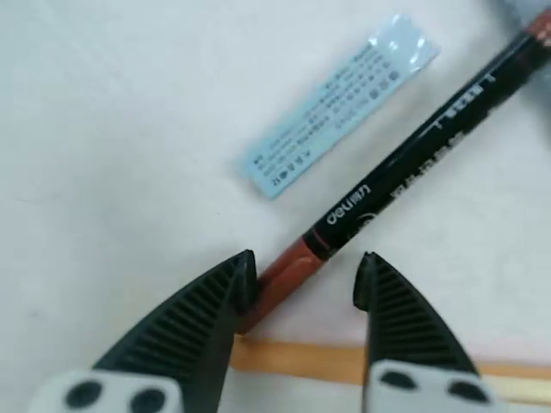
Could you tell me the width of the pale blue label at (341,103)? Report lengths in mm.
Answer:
17
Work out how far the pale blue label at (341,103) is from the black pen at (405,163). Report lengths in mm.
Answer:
34
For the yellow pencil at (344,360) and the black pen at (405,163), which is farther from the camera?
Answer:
yellow pencil
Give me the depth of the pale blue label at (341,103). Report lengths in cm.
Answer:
12.4
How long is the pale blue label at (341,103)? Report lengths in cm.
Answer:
7.0
